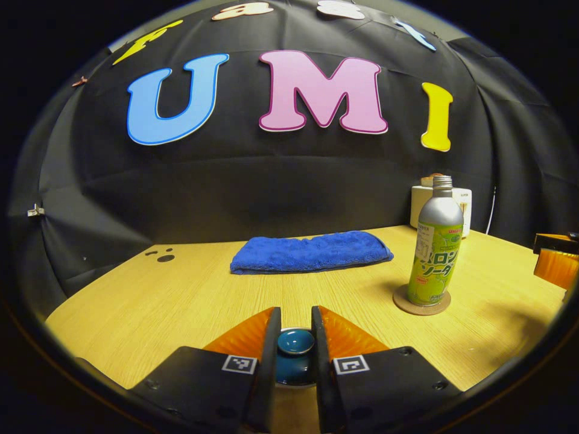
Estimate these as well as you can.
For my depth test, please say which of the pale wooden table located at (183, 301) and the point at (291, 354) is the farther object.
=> the pale wooden table located at (183, 301)
